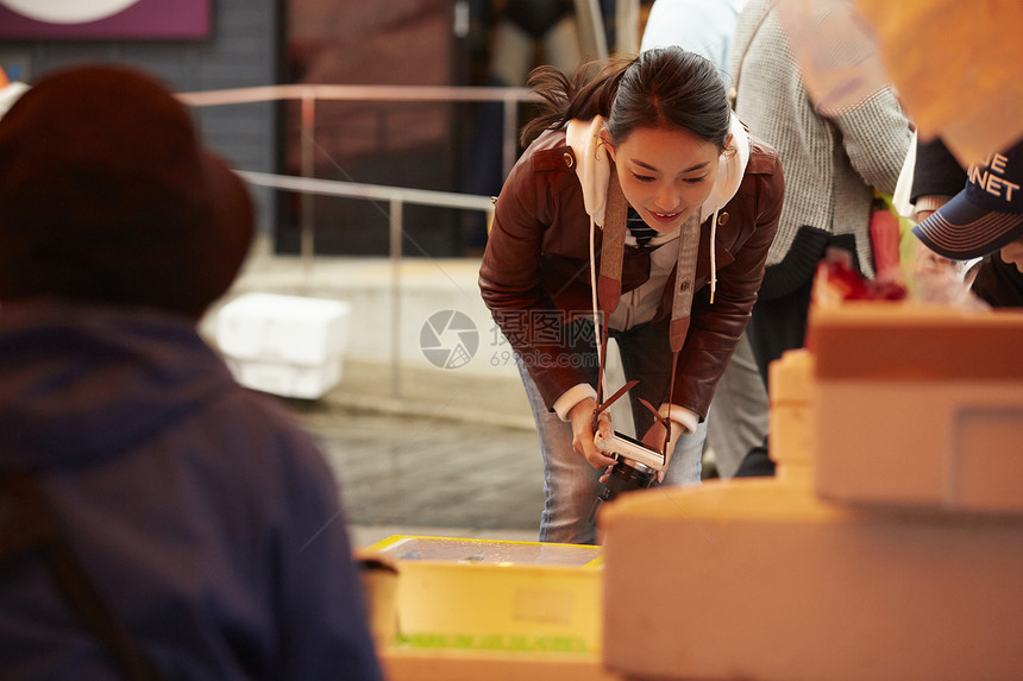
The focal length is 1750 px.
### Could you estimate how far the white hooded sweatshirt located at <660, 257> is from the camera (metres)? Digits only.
3.539

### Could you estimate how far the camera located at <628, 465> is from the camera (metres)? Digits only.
3.486

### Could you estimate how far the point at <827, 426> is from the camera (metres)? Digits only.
2.586

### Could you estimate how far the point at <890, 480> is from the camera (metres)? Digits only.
2.574

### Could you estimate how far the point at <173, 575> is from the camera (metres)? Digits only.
2.469

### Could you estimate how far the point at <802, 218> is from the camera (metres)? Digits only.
4.089

